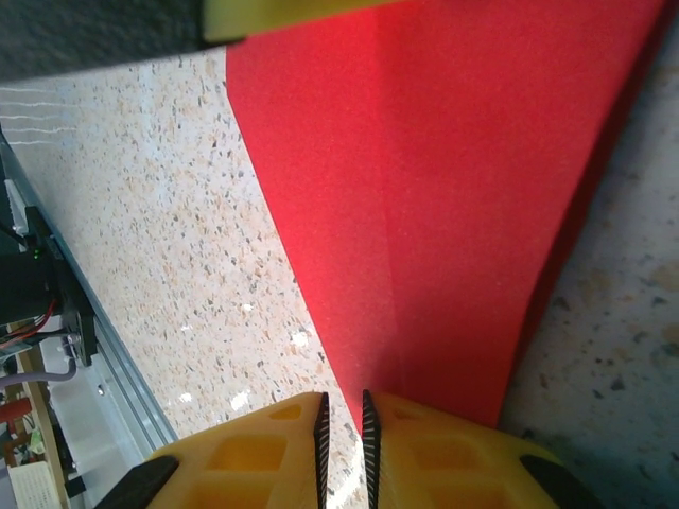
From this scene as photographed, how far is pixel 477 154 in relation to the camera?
0.066 metres

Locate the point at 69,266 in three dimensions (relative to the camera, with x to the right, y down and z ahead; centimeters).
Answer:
(-24.5, 0.7, 37.1)

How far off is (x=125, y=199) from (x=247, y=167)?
0.124 m

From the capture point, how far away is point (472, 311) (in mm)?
73

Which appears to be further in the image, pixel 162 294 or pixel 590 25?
pixel 162 294

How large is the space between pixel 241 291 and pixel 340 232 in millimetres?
58

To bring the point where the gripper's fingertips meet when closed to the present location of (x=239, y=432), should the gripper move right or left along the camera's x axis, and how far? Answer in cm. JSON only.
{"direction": "left", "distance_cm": 1.9}

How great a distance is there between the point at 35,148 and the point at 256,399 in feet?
1.228

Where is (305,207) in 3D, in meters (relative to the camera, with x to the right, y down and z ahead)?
(-0.009, -0.013, 0.102)

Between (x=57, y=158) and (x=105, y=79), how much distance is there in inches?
6.18

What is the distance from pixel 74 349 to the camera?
1.297 feet

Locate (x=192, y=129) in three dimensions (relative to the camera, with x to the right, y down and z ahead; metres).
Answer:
(-0.051, -0.044, 0.141)

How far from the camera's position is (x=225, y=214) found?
13.6 centimetres

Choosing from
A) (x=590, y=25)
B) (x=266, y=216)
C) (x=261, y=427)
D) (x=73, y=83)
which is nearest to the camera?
(x=590, y=25)

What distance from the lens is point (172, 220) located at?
171 mm

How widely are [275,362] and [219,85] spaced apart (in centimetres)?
8.7

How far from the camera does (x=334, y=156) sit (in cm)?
9.0

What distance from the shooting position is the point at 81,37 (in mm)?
32

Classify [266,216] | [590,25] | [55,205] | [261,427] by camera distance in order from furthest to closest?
[55,205] > [266,216] > [261,427] > [590,25]

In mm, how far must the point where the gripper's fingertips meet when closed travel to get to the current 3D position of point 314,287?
31

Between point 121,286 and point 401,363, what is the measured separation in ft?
0.725

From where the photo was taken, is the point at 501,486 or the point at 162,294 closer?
the point at 501,486

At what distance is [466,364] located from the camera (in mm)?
77

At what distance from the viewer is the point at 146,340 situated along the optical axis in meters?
0.237

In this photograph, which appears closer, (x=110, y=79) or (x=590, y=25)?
(x=590, y=25)

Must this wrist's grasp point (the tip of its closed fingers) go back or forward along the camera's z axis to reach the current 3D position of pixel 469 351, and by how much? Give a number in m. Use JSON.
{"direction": "back", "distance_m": 0.017}

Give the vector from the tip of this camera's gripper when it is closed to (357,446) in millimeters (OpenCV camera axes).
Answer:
(3, 16, 17)
